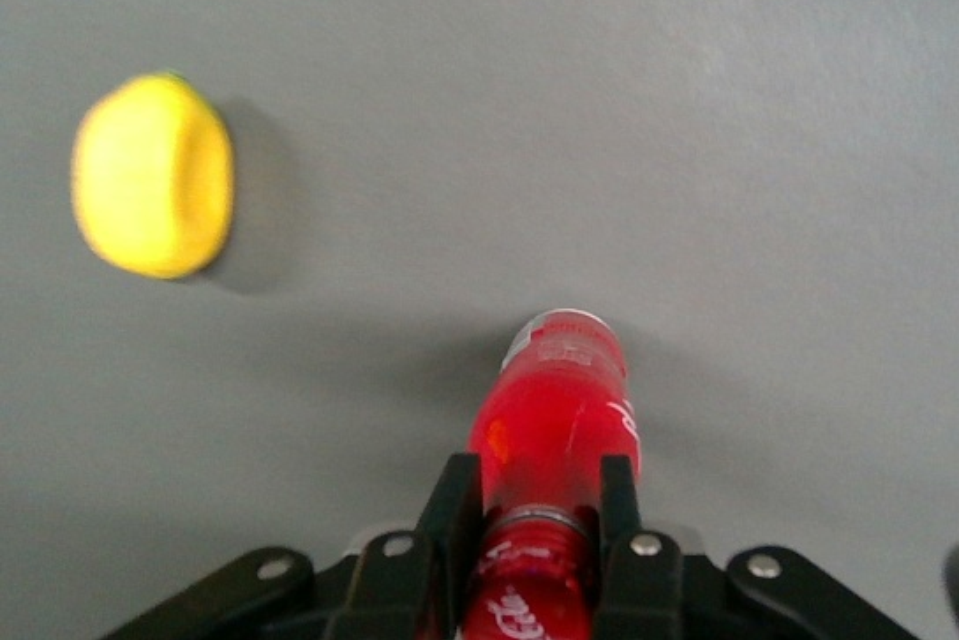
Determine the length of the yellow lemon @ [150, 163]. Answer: 8.4 centimeters
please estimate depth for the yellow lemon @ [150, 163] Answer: 27.0 centimeters
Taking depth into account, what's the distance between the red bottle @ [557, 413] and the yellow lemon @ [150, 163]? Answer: 20.8 centimeters
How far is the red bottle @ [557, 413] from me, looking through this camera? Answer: 16.9 centimeters
